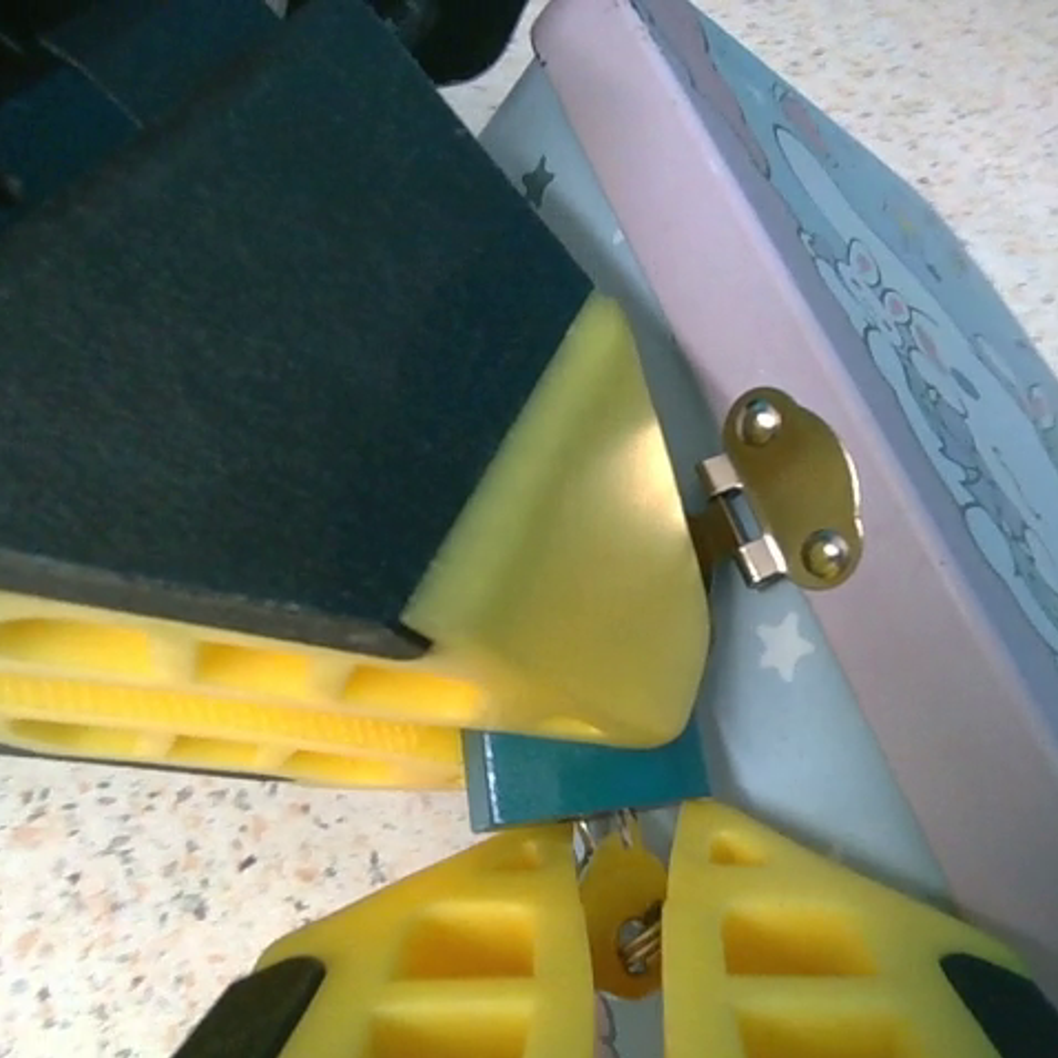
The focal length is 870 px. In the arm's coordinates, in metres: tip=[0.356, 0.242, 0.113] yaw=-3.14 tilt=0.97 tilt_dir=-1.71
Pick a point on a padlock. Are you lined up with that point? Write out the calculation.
Padlock: pixel (578, 775)
Going straight down, the gripper lands at: (532, 931)
Gap right in the image ≈ -0.007 m (as if seen from straight overhead; perspective puts the point's pixel right of the landing spot)
Gap up in the image ≈ 0.006 m
Image right, in the arm's axes = (cos(yaw), sin(yaw)) = (cos(-3.14), sin(-3.14)) = (-1.000, -0.002)
Image up, in the arm's axes = (-sin(yaw), cos(yaw)) = (0.002, -1.000)
Move = gap right × image right + gap up × image up = -0.007 × (-1.000, -0.002) + 0.006 × (0.002, -1.000) = (0.007, -0.006) m
New position = tip + move = (0.356, 0.242) + (0.007, -0.006) = (0.363, 0.236) m
Distance to move = √(0.007² + (-0.006)²) = 0.009 m
Lined up (within 0.02 m)? 0.009 < 0.02, so yes
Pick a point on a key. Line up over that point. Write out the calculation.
Key: pixel (627, 917)
Going straight down, the gripper lands at: (532, 931)
Gap right in the image ≈ -0.001 m
Gap up in the image ≈ -0.006 m
Image right, in the arm's axes = (cos(yaw), sin(yaw)) = (cos(-3.14), sin(-3.14)) = (-1.000, -0.002)
Image up, in the arm's axes = (-sin(yaw), cos(yaw)) = (0.002, -1.000)
Move = gap right × image right + gap up × image up = -0.001 × (-1.000, -0.002) + (-0.006) × (0.002, -1.000) = (0.001, 0.006) m
New position = tip + move = (0.356, 0.242) + (0.001, 0.006) = (0.357, 0.248) m
Distance to move = √(0.001² + 0.006²) = 0.006 m
Lined up already (within 0.02 m)? 0.006 < 0.02, so yes
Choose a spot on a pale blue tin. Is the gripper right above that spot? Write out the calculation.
Pale blue tin: pixel (966, 556)
Going straight down, the gripper lands at: (532, 931)
Gap right in the image ≈ 0.029 m
Gap up in the image ≈ 0.026 m
Image right, in the arm's axes = (cos(yaw), sin(yaw)) = (cos(-3.14), sin(-3.14)) = (-1.000, -0.002)
Image up, in the arm's axes = (-sin(yaw), cos(yaw)) = (0.002, -1.000)
Move = gap right × image right + gap up × image up = 0.029 × (-1.000, -0.002) + 0.026 × (0.002, -1.000) = (-0.029, -0.026) m
New position = tip + move = (0.356, 0.242) + (-0.029, -0.026) = (0.327, 0.216) m
Distance to move = √((-0.029)² + (-0.026)²) = 0.039 m
Lined up (within 0.02 m)? 0.039 ≥ 0.02, so no
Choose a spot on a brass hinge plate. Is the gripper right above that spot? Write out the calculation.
Brass hinge plate: pixel (789, 490)
Going straight down, the gripper lands at: (532, 931)
Gap right in the image ≈ 0.013 m
Gap up in the image ≈ 0.034 m
Image right, in the arm's axes = (cos(yaw), sin(yaw)) = (cos(-3.14), sin(-3.14)) = (-1.000, -0.002)
Image up, in the arm's axes = (-sin(yaw), cos(yaw)) = (0.002, -1.000)
Move = gap right × image right + gap up × image up = 0.013 × (-1.000, -0.002) + 0.034 × (0.002, -1.000) = (-0.013, -0.034) m
New position = tip + move = (0.356, 0.242) + (-0.013, -0.034) = (0.343, 0.208) m
Distance to move = √((-0.013)² + (-0.034)²) = 0.036 m
Lined up (within 0.02 m)? 0.036 ≥ 0.02, so no
